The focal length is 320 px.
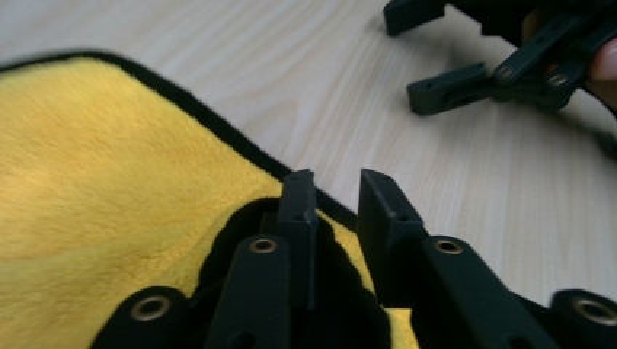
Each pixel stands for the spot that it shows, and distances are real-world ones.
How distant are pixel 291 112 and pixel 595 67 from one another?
14.6 centimetres

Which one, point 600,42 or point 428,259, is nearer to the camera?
point 428,259

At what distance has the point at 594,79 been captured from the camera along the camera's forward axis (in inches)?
6.00

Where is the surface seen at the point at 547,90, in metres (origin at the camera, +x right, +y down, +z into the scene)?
(0.114, -0.040, 0.149)

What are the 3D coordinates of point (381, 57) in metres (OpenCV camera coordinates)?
(0.050, -0.080, 0.214)

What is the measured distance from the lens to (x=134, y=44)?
0.15 metres

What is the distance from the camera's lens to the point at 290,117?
16.1 centimetres

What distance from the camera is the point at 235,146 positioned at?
134mm

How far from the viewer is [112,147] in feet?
0.38

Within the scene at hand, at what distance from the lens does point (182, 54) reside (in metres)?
0.16

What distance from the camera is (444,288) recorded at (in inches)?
2.29

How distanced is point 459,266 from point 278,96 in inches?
4.99

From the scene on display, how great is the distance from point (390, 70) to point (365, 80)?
0.03 meters

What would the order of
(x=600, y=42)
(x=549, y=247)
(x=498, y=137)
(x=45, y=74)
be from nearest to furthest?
(x=45, y=74) → (x=600, y=42) → (x=549, y=247) → (x=498, y=137)

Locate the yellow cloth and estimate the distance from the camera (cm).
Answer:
(109, 197), 10.9 cm

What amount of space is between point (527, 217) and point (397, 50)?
13.7 centimetres

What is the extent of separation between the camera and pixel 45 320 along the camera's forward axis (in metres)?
0.09

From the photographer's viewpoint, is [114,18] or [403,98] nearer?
[114,18]
